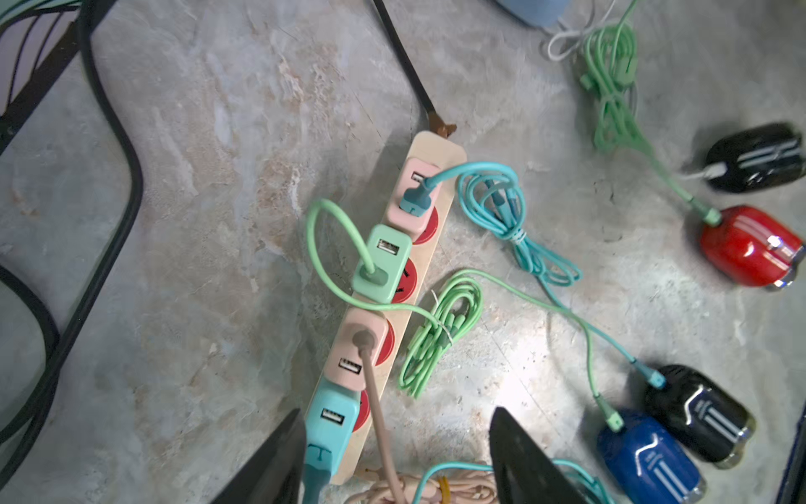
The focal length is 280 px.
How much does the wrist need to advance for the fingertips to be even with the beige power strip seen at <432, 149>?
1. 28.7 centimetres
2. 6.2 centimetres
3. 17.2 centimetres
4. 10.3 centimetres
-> 3.
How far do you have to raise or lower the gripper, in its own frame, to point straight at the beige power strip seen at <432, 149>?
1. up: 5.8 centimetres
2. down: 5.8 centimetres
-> 1.
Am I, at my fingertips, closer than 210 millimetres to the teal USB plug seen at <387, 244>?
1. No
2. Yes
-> 2.
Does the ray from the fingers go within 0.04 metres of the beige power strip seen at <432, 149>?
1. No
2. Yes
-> 1.
